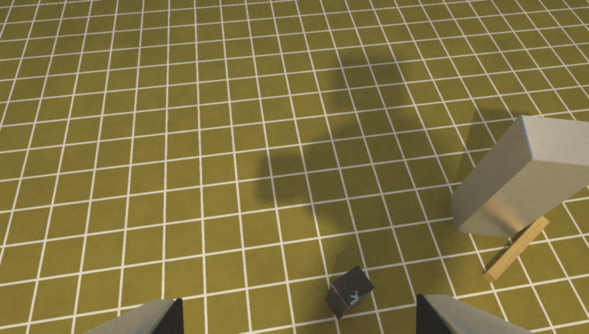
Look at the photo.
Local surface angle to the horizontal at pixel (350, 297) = 0°
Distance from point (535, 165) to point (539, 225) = 13.3 cm
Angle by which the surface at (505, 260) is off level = 0°
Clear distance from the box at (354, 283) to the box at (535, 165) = 11.6 cm
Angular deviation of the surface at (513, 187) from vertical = 0°
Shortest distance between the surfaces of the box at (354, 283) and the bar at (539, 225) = 11.4 cm
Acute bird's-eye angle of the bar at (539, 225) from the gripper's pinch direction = 38°
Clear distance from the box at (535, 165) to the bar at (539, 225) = 0.5 cm
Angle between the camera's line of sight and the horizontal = 59°
